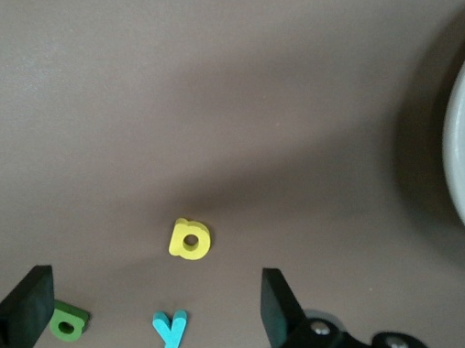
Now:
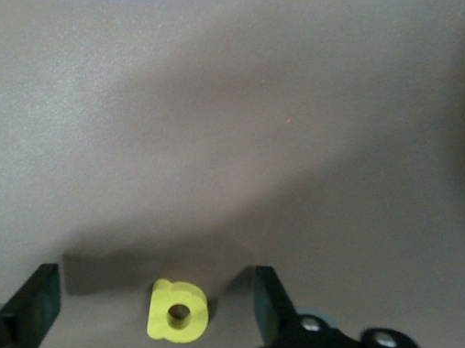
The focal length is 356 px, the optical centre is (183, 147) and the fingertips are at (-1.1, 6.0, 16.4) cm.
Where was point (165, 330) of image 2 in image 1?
[180, 250]
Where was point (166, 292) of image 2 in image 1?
[184, 226]
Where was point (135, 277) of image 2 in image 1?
[163, 214]
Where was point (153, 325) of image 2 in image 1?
[173, 246]
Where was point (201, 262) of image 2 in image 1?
[209, 208]
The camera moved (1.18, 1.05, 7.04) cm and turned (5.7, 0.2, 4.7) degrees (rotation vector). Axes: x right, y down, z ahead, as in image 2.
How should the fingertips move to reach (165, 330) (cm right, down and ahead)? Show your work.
Match in image 1: (180, 250)
Lens distortion: small
Corrected for the turn = (180, 250) rotated by (-5.7, -0.2, -4.7) degrees = (189, 290)
Disparity in y = 290 - 330 = -40 px
Pixels from centre = 290 - 147 = 143 px
Depth = (focal length * move down - pixels from centre * move ahead) / disparity = (356 * 1.05 - 143 * 7.04) / (-40) = (373.8 - 1006.72) / (-40) = -632.92 / (-40) = 15.8 cm
Right of the camera = (x - centre x) * depth / focal length = (165 - 183) * 15.8 / 356 = -0.8 cm
Down from the camera = (y - centre y) * depth / focal length = (330 - 147) * 15.8 / 356 = 8.1 cm
Offset = (right, down, depth) - fingertips = (-0.8, 8.1, 15.8) - (-1.1, 6.0, 16.4) = (0.3, 2.1, -0.6) cm
Between the fingers? no
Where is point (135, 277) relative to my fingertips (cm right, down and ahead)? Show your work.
Match in image 1: (163, 214)
Lens distortion: small
Corrected for the turn = (163, 214) rotated by (-5.7, -0.2, -4.7) degrees = (168, 253)
Disparity in x = 168 - 135 = 33 px
Pixels from centre = 168 - 183 = -15 px
Depth = (focal length * move right - pixels from centre * move ahead) / disparity = (356 * 1.18 - (-15) * 7.04) / 33 = (420.08 - (-105.6)) / 33 = 525.68 / 33 = 15.9 cm
Right of the camera = (x - centre x) * depth / focal length = (135 - 183) * 15.9 / 356 = -2.1 cm
Down from the camera = (y - centre y) * depth / focal length = (277 - 147) * 15.9 / 356 = 5.8 cm
Offset = (right, down, depth) - fingertips = (-2.1, 5.8, 15.9) - (-1.1, 6.0, 16.4) = (-1.0, -0.2, -0.5) cm
Between the fingers? yes
